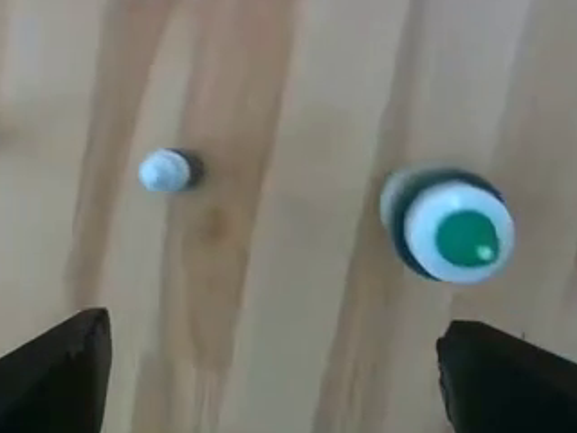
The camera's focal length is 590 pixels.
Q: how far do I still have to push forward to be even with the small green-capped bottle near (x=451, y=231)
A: Around 3.4 cm to go.
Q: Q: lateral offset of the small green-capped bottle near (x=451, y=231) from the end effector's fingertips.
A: Best guess: 4.3 cm right.
